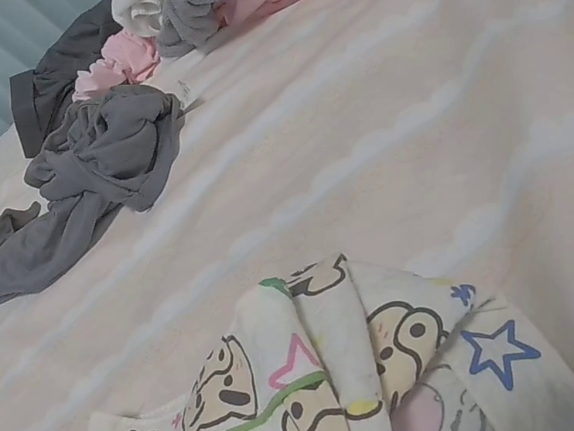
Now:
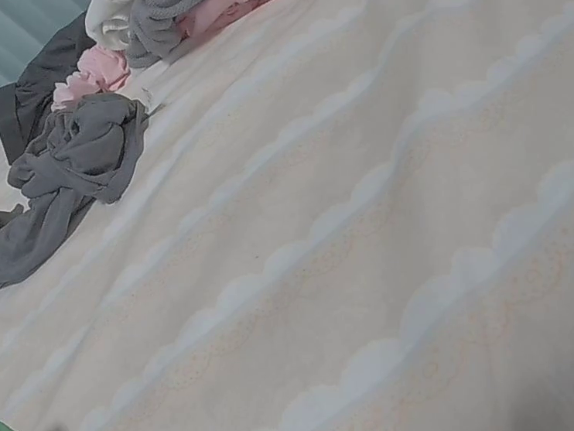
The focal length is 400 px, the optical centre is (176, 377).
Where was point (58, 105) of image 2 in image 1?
[80, 95]
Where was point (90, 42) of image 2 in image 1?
[116, 28]
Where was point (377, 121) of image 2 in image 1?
[474, 147]
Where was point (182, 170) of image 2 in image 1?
[231, 181]
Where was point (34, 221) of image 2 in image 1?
[54, 227]
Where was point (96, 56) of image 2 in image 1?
[122, 42]
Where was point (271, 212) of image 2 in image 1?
[348, 246]
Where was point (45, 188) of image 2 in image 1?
[67, 191]
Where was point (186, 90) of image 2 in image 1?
[228, 85]
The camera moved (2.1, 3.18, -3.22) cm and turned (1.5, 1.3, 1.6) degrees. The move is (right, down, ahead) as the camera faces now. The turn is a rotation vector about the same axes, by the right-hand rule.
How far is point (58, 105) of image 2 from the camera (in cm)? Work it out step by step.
Match in image 1: (80, 95)
Lens distortion: too large to triangulate
Depth by eye: about 46.5 cm
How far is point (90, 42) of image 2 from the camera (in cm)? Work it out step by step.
Match in image 1: (116, 28)
Lens distortion: too large to triangulate
Depth by eye: about 48.2 cm
